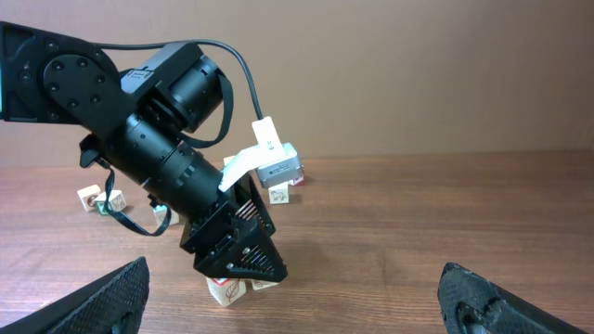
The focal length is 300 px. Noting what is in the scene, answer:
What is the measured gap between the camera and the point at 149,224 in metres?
0.466

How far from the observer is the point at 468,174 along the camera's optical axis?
0.529 meters

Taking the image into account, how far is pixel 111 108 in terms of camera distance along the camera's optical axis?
0.728ft

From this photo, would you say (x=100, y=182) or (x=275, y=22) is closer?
(x=275, y=22)

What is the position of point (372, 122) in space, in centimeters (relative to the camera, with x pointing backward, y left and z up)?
(-60.7, -15.9, 9.0)

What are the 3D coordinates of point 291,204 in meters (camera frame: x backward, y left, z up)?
(-0.482, 0.003, -0.061)

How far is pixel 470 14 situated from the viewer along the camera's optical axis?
51.1 cm

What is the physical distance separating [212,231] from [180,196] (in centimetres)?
4.1

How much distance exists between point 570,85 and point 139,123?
70.6cm

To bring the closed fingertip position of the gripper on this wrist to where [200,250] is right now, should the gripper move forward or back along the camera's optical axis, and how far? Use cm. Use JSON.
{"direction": "forward", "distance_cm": 16.8}

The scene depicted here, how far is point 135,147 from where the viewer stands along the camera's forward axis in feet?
0.802

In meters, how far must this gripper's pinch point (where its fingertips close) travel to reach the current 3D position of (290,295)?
0.248

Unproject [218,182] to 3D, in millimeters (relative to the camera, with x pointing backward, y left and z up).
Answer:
(-275, 69, -14)

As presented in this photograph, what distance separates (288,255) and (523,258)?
10.79 inches

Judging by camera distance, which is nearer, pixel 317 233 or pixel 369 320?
pixel 369 320

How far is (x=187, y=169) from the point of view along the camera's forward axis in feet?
0.851

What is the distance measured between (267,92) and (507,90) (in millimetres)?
453

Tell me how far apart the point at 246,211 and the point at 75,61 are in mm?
169

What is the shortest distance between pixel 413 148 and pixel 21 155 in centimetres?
90.1

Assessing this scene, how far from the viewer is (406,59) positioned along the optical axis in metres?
0.551

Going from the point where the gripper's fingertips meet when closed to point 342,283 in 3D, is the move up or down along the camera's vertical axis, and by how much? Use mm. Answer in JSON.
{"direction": "down", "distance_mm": 94}

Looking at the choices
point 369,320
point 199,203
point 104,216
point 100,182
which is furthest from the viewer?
point 100,182

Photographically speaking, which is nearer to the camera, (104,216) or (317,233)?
(317,233)

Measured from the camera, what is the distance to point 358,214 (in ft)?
1.459

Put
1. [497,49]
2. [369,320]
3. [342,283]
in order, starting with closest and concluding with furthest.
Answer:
[369,320], [342,283], [497,49]

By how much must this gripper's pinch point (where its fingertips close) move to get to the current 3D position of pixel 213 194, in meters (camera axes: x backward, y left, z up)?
(-0.175, 0.071, 0.010)

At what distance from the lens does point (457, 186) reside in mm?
496
